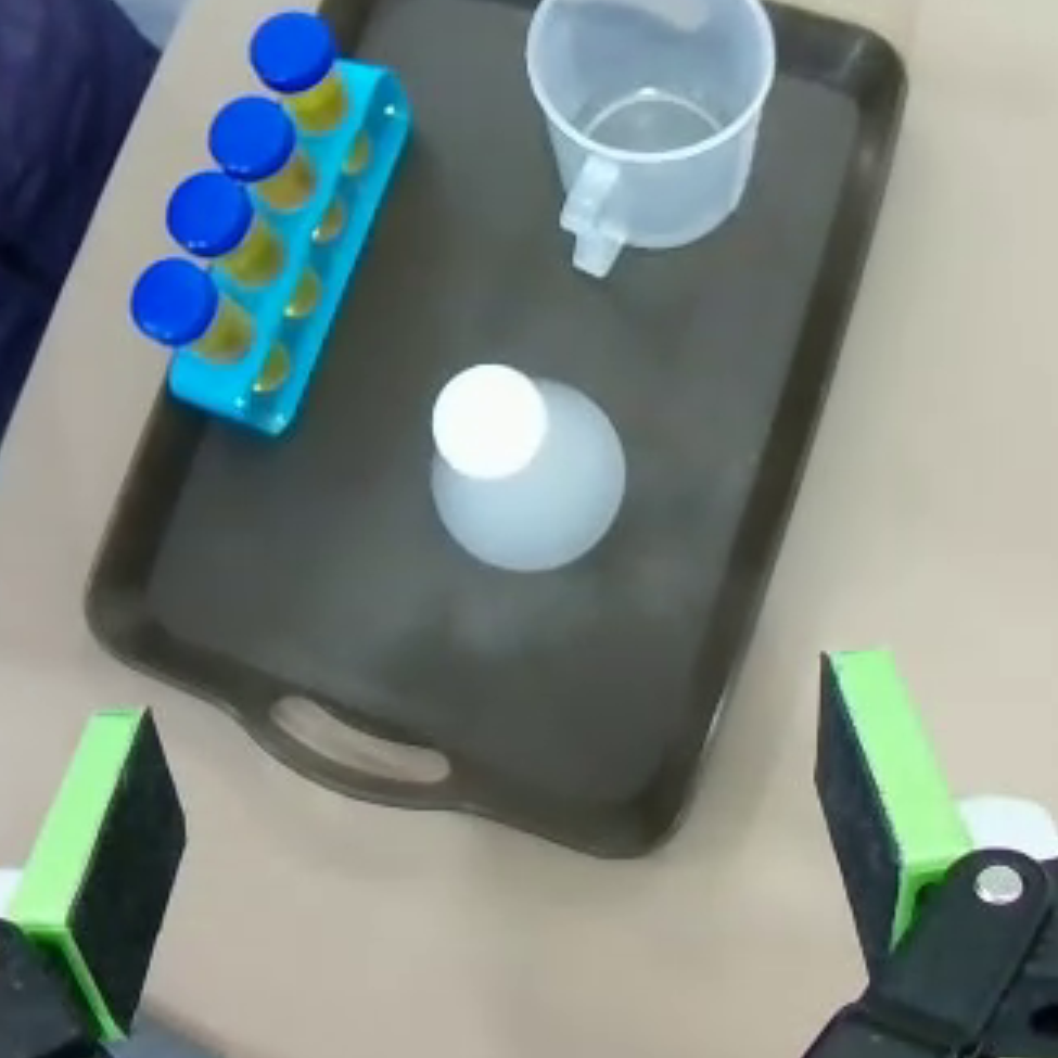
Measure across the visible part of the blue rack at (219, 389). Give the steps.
Actual size ~ 16.9 cm
Edges: (223, 414), (364, 67)
Apparent size = sqrt((364 - 223)**2 + (414 - 67)**2) = 375 px
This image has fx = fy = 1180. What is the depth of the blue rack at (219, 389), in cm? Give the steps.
Distance = focal length * actual size / apparent size = 1180 * 16.9 / 375 = 53.2 cm
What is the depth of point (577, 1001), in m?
0.471
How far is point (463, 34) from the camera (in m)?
0.580
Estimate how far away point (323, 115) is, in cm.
51.1
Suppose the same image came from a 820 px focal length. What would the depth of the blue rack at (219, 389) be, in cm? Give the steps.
Distance = focal length * actual size / apparent size = 820 * 16.9 / 375 = 37.0 cm
